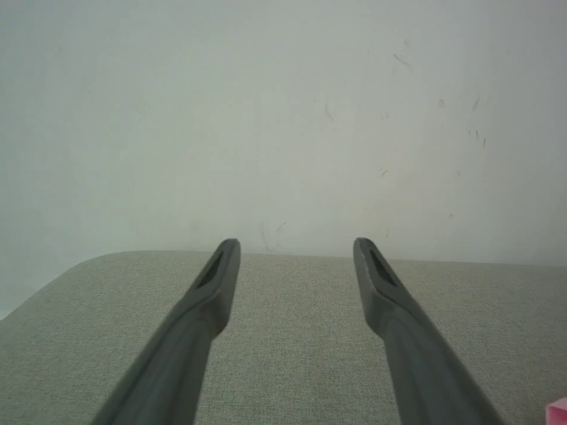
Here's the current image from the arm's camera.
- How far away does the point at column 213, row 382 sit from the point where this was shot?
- ~25.6 centimeters.
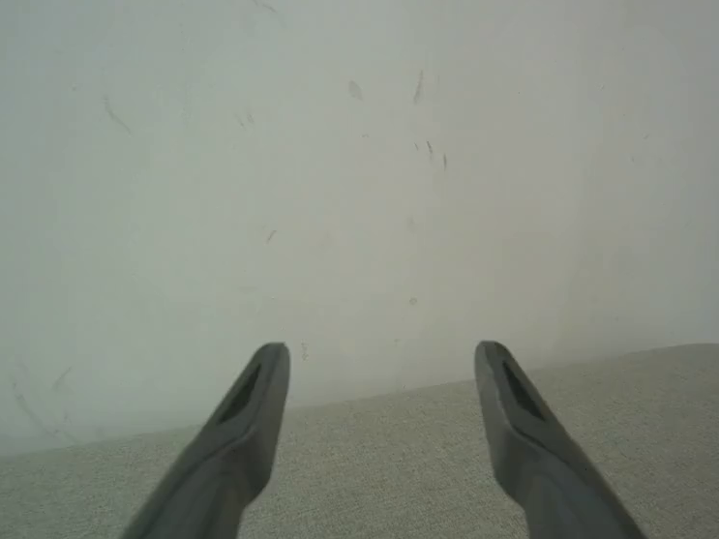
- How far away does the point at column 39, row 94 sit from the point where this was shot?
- ~37.9 centimeters.
